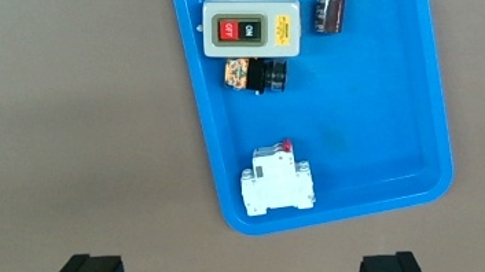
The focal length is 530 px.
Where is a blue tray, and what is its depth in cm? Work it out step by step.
Location: (362, 110)
Edges: (196, 94), (434, 46)
Apparent size = √((434 - 196)² + (94 - 46)²) = 243 px
True size ≈ 26.1 cm
Depth = focal length × true size / apparent size = 530 × 26.1 / 243 = 56.9 cm
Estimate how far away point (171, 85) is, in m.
0.606
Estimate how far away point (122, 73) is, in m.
0.603
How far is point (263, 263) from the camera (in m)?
0.646
